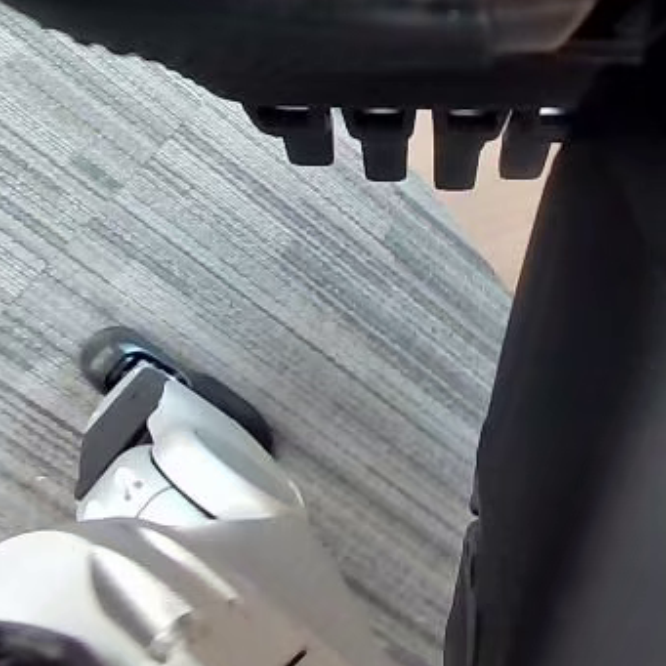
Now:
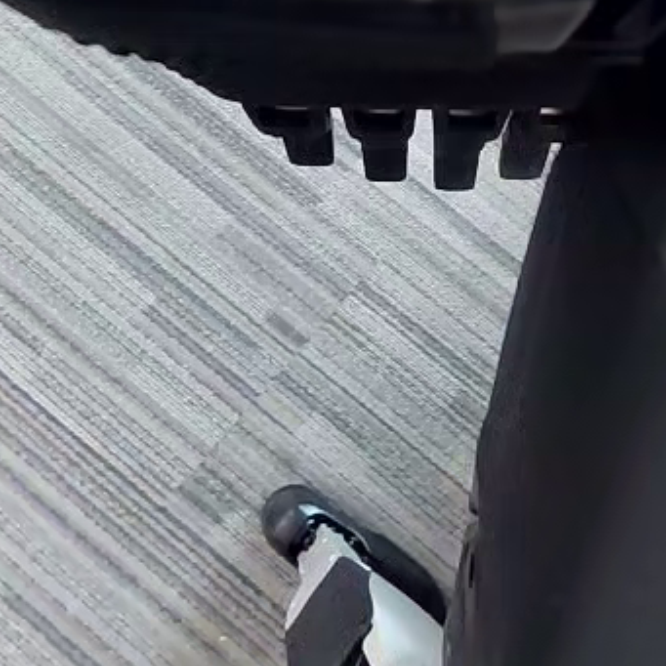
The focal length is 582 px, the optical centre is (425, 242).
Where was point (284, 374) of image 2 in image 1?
[95, 220]
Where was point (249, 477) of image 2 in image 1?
[61, 325]
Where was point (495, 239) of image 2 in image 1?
hidden
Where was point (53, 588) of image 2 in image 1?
out of view
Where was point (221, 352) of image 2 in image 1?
[19, 196]
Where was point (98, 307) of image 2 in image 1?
out of view
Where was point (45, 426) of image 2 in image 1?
out of view
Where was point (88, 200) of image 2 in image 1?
out of view
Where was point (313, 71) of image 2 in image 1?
on the gripper
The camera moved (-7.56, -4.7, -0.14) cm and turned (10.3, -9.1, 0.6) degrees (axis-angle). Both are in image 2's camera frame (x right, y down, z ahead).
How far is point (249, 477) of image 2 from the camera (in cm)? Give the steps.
In image 1: (61, 325)
Lens distortion: small
Corrected for the turn = (61, 325) rotated by (-10.3, 9.1, -0.6) degrees = (169, 428)
Disparity in x = 169 - 249 = -80 px
Pixels from centre = 169 - 425 = -256 px
Depth = (focal length · move right - pixels from centre · move ahead) / disparity = (582 · (-7.56) - (-256) · (-0.14)) / (-80) = (-4399.92 - 35.84) / (-80) = -4435.76 / (-80) = 55.4 cm
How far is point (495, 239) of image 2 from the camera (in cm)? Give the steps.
In image 1: hidden, so can't triangulate
Depth by eye ≈ 66.9 cm
